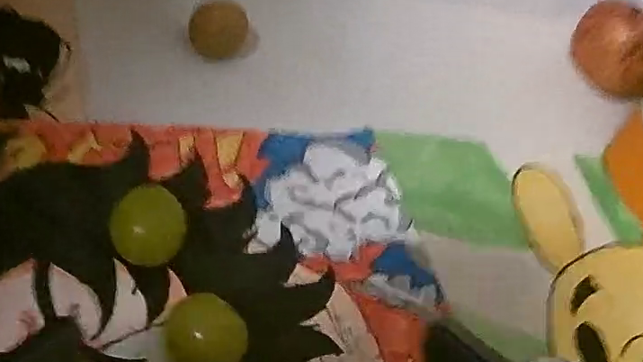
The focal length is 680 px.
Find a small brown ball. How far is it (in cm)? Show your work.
Location: (218, 28)
Opposite edges: (188, 29), (249, 29)
Span in pixels = 249 - 188 = 61 px
Physical span ≈ 2.7 cm
Depth = focal length × physical span / span in pixels = 680 × 2.7 / 61 = 30.1 cm
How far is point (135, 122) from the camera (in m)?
0.263
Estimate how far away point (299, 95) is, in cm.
30.1
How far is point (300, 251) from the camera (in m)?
0.245
